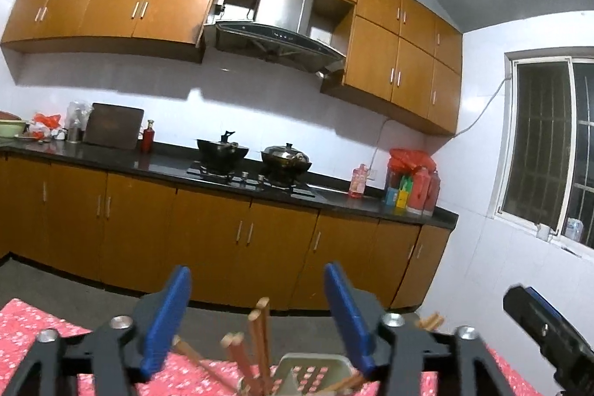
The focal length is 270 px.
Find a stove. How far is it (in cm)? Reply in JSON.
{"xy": [239, 180], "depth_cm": 144.6}
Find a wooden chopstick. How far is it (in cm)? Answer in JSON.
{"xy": [232, 342], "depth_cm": 15.3}
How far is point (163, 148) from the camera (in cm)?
173.8
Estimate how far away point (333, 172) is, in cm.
198.8
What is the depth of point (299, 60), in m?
1.60
